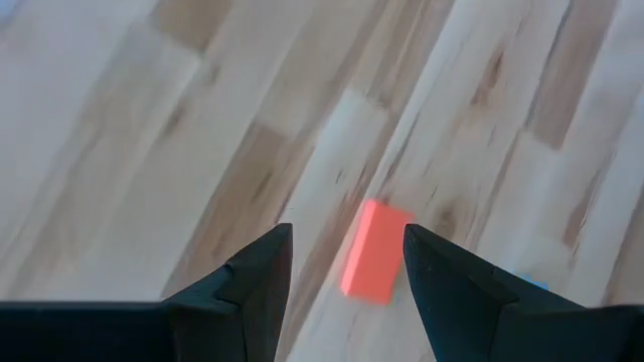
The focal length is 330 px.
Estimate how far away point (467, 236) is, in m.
0.23
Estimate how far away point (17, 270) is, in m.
0.17
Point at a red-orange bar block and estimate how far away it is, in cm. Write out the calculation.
Pixel: (374, 261)
Edge pixels: (364, 298), (389, 206)
Span in pixels = sqrt((389 - 364)**2 + (298 - 206)**2) = 95 px
Physical span ~ 5.9 cm
Distance from the camera = focal length * physical span / span in pixels = 330 * 5.9 / 95 = 20.5 cm
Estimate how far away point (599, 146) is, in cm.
26.3
